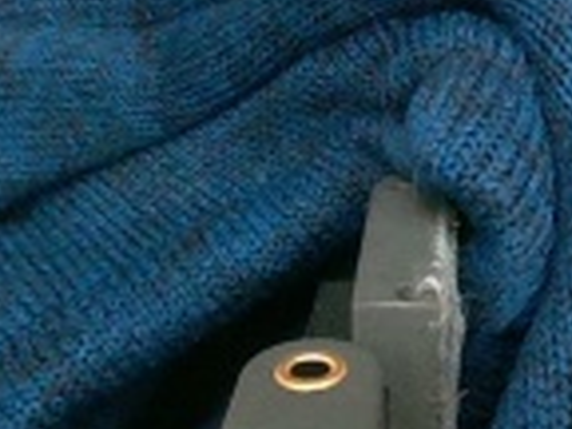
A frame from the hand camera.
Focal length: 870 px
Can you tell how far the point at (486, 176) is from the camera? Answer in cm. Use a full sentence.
The point at (486, 176) lies at roughly 8.6 centimeters from the camera.
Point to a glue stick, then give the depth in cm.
I can't answer that: there isn't a glue stick in the photo.
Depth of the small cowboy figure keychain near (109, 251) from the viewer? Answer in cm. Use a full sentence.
I don't see the small cowboy figure keychain anywhere in the frame.
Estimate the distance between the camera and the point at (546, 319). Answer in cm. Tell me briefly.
The point at (546, 319) sits 8.6 centimeters from the camera.
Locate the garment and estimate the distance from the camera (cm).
(490, 184), 8.6 centimeters
